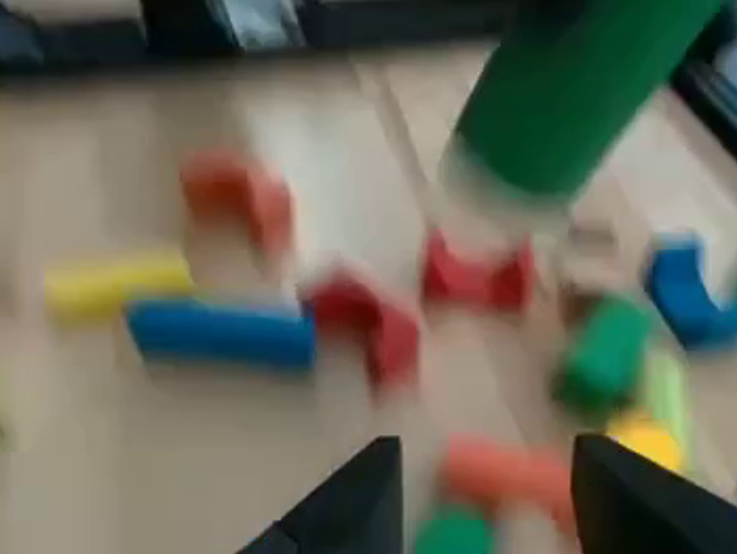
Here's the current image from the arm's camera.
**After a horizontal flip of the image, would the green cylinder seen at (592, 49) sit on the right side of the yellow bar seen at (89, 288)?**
no

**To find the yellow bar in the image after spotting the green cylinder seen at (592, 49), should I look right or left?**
left

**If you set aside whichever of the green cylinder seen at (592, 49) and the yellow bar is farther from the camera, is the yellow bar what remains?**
no

